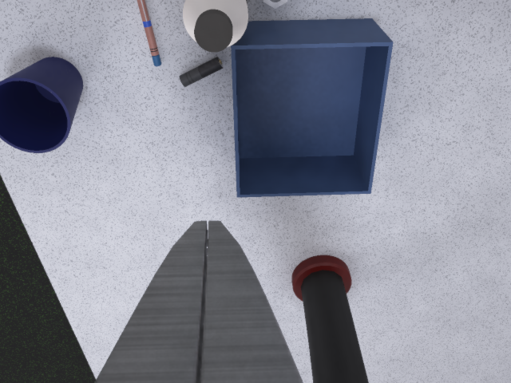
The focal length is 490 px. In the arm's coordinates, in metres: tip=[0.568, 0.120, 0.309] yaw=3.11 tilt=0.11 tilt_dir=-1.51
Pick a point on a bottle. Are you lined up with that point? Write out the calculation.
Bottle: pixel (215, 22)
Where the gripper would land: (222, 33)
Gap right in the image ~ -0.004 m
Gap up in the image ~ 0.008 m
Image right, in the arm's axes = (cos(yaw), sin(yaw)) = (cos(3.11), sin(3.11)) = (-1.000, 0.032)
Image up, in the arm's axes = (-sin(yaw), cos(yaw)) = (-0.032, -1.000)
Move = gap right * image right + gap up * image up = -0.004 * (-1.000, 0.032) + 0.008 * (-0.032, -1.000) = (0.004, -0.008) m
New position = tip + move = (0.568, 0.120) + (0.004, -0.008) = (0.572, 0.112) m
Length of the move = sqrt(0.004**2 + (-0.008)**2) = 0.009 m
Lined up (within 0.02 m)? 0.009 < 0.02, so yes
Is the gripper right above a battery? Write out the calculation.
Battery: pixel (201, 71)
Where the gripper would land: (222, 33)
Gap right in the image ~ -0.029 m
Gap up in the image ~ -0.085 m
Image right, in the arm's axes = (cos(yaw), sin(yaw)) = (cos(3.11), sin(3.11)) = (-1.000, 0.032)
Image up, in the arm's axes = (-sin(yaw), cos(yaw)) = (-0.032, -1.000)
Move = gap right * image right + gap up * image up = -0.029 * (-1.000, 0.032) + (-0.085) * (-0.032, -1.000) = (0.032, 0.084) m
New position = tip + move = (0.568, 0.120) + (0.032, 0.084) = (0.600, 0.204) m
Length of the move = sqrt(0.032**2 + 0.084**2) = 0.090 m
Lined up (within 0.02 m)? 0.090 >= 0.02, so no
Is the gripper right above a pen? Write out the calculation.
Pen: pixel (149, 32)
Where the gripper would land: (222, 33)
Gap right in the image ~ -0.084 m
Gap up in the image ~ -0.043 m
Image right, in the arm's axes = (cos(yaw), sin(yaw)) = (cos(3.11), sin(3.11)) = (-1.000, 0.032)
Image up, in the arm's axes = (-sin(yaw), cos(yaw)) = (-0.032, -1.000)
Move = gap right * image right + gap up * image up = -0.084 * (-1.000, 0.032) + (-0.043) * (-0.032, -1.000) = (0.085, 0.040) m
New position = tip + move = (0.568, 0.120) + (0.085, 0.040) = (0.653, 0.160) m
Length of the move = sqrt(0.085**2 + 0.040**2) = 0.094 m
Lined up (within 0.02 m)? 0.094 >= 0.02, so no
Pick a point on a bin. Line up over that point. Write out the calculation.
Bin: pixel (308, 106)
Where the gripper would land: (222, 33)
Gap right in the image ~ 0.097 m
Gap up in the image ~ -0.134 m
Image right, in the arm's axes = (cos(yaw), sin(yaw)) = (cos(3.11), sin(3.11)) = (-1.000, 0.032)
Image up, in the arm's axes = (-sin(yaw), cos(yaw)) = (-0.032, -1.000)
Move = gap right * image right + gap up * image up = 0.097 * (-1.000, 0.032) + (-0.134) * (-0.032, -1.000) = (-0.093, 0.137) m
New position = tip + move = (0.568, 0.120) + (-0.093, 0.137) = (0.475, 0.257) m
Length of the move = sqrt((-0.093)**2 + 0.137**2) = 0.166 m
Lined up already (within 0.02 m)? 0.166 >= 0.02, so no
